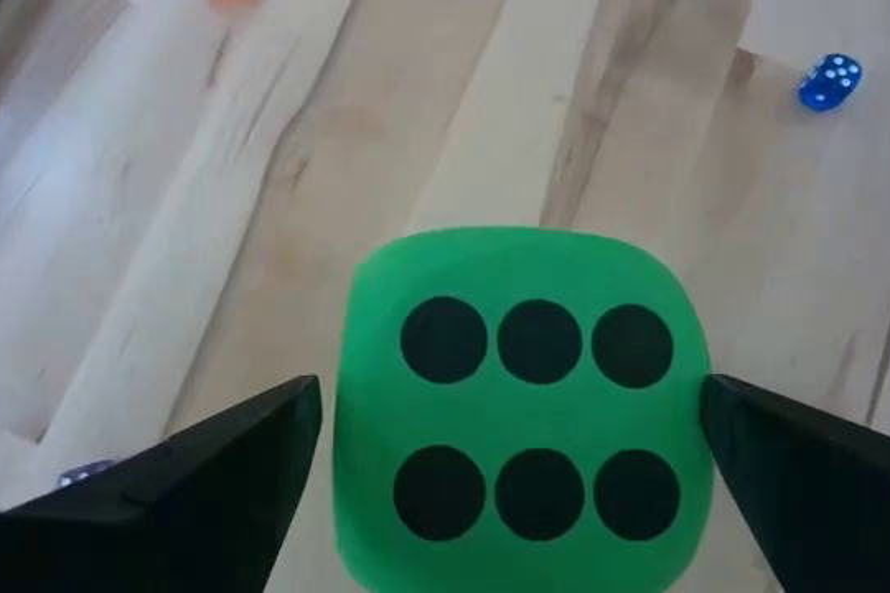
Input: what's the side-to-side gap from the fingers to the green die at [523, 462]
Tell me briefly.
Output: 0.1 centimetres right, roughly.
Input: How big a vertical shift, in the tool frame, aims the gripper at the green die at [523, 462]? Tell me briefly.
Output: Go 0.8 centimetres down.
